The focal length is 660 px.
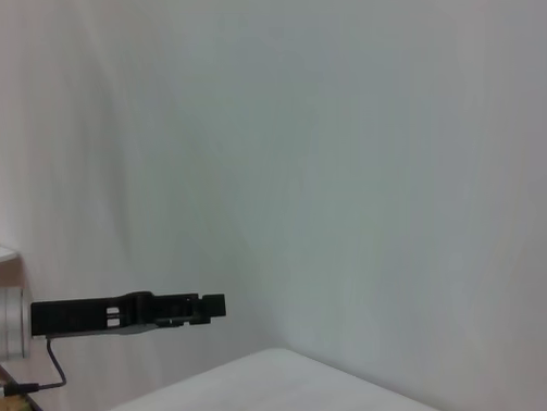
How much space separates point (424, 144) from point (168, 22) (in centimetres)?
43.6

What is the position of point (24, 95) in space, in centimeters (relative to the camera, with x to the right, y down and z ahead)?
(-52.0, -23.0, 137.8)

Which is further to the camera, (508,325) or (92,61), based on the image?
(92,61)

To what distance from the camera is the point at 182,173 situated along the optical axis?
94.5cm

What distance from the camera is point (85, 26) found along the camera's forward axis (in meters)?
1.077

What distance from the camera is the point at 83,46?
1.098 meters

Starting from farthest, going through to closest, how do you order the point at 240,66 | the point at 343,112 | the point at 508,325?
1. the point at 240,66
2. the point at 343,112
3. the point at 508,325

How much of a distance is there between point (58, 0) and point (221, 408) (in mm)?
772

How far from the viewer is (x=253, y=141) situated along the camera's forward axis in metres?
0.792

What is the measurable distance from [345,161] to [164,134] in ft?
1.202

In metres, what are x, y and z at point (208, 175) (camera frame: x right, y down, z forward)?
(-0.089, -0.041, 0.891)

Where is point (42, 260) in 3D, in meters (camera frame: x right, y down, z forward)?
(-0.547, 0.131, 1.556)

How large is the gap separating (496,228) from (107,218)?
2.629 ft

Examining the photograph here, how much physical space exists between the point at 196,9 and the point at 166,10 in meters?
0.070

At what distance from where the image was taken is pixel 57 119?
1265mm

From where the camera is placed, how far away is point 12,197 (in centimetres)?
161.5

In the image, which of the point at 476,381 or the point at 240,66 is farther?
the point at 240,66

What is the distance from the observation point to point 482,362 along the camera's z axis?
60.3 cm

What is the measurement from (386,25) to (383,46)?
0.018m

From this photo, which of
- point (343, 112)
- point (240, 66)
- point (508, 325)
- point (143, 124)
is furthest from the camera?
point (143, 124)

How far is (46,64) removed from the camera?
1245 millimetres

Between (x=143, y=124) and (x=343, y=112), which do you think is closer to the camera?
(x=343, y=112)

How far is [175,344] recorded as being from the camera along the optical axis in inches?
43.25
